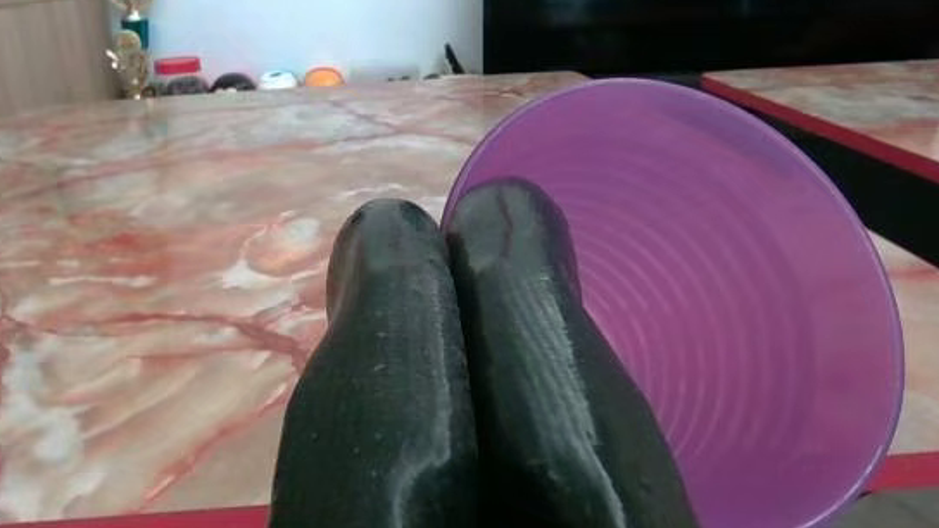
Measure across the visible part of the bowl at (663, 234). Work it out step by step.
True size ≈ 7.6 cm
Edges: (550, 95), (867, 482)
Size in pixels = sqrt((867 - 550)^2 + (482 - 95)^2) = 500 px
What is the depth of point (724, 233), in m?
0.14
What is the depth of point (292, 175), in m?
0.66
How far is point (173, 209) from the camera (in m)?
0.58
